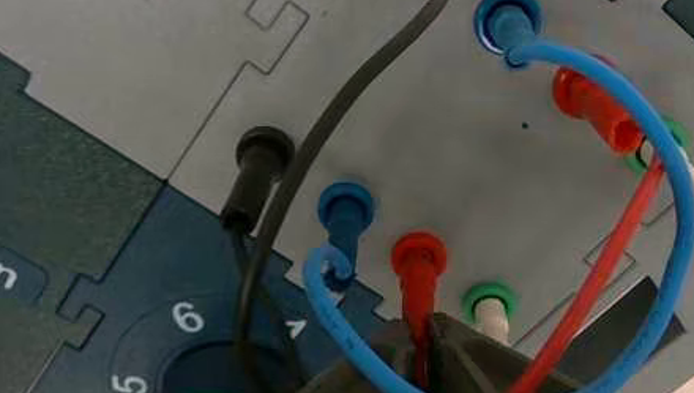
- Estimate how far from the lens point (x=300, y=7) is. Reply in plain English.
- The depth is 14.1 cm.
- How far does the camera sit from point (x=156, y=280)? Reply in plain English.
- It's roughly 17.6 cm from the lens.
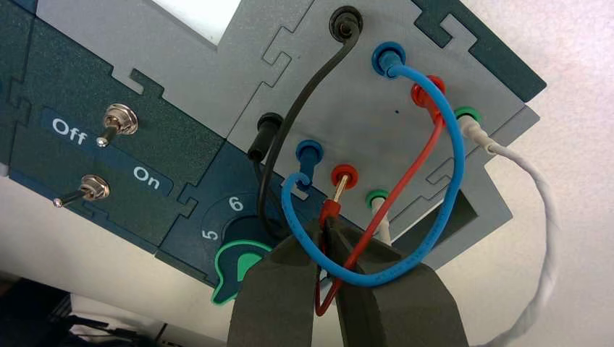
- Estimate how far from the lens the red socket at (x=345, y=176) is. Reply in plain English.
- The depth is 15.7 cm.
- How far does the camera sit from point (x=119, y=186)? Reply in plain English.
- It's roughly 18.0 cm from the lens.
